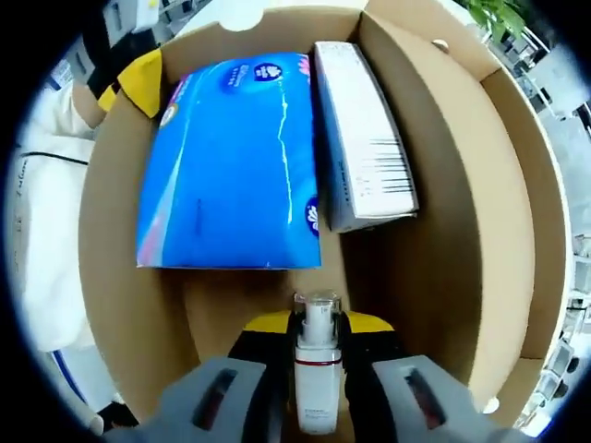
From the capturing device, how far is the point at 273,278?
0.413 ft

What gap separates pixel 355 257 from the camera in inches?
5.16

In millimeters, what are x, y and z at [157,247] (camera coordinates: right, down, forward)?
(-72, 11, 70)

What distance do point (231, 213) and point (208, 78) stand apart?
0.314ft

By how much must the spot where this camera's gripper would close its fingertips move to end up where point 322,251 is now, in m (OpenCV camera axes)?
(-0.004, -0.037, 0.003)

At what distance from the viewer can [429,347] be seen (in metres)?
0.062

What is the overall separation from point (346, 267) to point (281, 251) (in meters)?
0.068

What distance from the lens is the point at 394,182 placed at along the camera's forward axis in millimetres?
70

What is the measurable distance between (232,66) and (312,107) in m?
0.065

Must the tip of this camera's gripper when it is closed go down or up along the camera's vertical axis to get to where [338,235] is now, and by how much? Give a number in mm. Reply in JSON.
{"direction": "up", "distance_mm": 48}

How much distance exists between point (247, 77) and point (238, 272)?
126 mm

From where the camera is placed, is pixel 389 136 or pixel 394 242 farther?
pixel 394 242

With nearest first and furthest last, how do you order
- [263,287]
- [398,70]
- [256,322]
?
1. [398,70]
2. [256,322]
3. [263,287]

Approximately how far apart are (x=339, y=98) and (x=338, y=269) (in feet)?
0.341

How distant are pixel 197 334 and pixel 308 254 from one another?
0.402ft

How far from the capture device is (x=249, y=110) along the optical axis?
8.2 cm

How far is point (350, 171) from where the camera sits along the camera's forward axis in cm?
7.1

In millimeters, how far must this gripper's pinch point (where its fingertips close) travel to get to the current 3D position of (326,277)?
20

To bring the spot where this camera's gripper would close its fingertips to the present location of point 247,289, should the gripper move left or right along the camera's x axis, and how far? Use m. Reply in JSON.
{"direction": "left", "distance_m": 0.055}

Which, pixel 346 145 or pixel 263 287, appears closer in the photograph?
pixel 346 145

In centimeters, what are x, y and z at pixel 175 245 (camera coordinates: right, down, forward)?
(-6.0, 0.9, 7.1)

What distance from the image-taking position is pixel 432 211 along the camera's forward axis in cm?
6.4

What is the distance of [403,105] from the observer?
68 millimetres

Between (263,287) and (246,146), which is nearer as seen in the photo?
(246,146)

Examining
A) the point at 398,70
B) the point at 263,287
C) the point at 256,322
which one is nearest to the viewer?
the point at 398,70

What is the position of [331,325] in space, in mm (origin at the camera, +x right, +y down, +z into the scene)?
(12, 59, 103)

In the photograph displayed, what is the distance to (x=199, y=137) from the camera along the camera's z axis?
0.078 meters
